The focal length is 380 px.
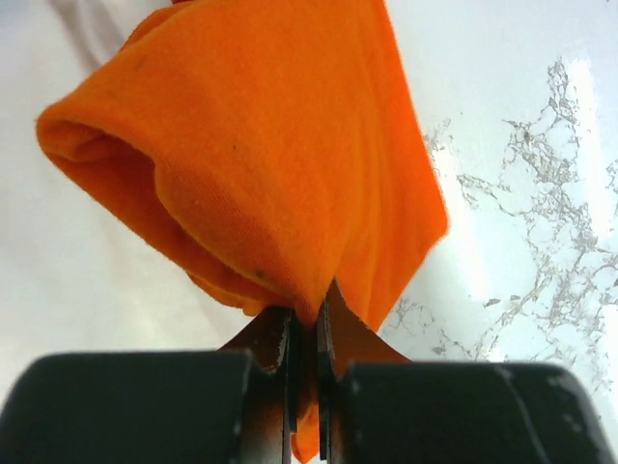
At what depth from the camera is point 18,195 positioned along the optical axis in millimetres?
209

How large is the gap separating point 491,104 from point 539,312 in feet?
0.616

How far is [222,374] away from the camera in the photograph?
0.108 feet

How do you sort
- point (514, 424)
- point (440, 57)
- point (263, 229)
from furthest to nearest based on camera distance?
point (440, 57), point (263, 229), point (514, 424)

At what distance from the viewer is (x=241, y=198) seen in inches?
3.58

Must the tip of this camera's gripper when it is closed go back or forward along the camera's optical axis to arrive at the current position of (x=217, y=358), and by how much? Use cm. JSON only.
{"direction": "back", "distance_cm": 11.5}

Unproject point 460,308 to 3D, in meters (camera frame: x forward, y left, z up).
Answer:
(0.328, -0.127, -0.066)

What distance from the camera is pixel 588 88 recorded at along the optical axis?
27.8cm

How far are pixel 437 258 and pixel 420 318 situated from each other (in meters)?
0.057

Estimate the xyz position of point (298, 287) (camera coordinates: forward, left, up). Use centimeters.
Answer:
(10.1, 0.4, -1.4)

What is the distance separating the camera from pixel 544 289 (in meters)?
0.327

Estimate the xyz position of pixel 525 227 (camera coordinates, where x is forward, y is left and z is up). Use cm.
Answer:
(30.9, -17.3, 0.5)

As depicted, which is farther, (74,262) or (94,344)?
(94,344)

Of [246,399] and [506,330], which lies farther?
[506,330]

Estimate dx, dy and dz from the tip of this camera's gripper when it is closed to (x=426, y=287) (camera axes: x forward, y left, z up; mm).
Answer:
(171, -96, -27)

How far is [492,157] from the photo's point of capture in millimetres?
290

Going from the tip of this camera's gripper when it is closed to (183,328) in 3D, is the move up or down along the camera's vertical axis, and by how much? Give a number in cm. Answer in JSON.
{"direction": "down", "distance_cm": 4.3}

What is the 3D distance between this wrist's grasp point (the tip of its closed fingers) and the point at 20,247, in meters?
0.178

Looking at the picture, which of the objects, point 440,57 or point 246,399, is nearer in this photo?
point 246,399

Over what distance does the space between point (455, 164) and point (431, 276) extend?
9.4cm

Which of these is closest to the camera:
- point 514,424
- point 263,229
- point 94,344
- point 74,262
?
point 514,424

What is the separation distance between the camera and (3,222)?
20.9 centimetres

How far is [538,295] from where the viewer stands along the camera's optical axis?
328mm

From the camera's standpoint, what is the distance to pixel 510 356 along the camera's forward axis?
0.347 m

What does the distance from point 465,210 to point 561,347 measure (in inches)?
6.71

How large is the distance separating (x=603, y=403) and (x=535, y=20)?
358 mm

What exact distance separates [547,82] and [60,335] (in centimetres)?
37.9
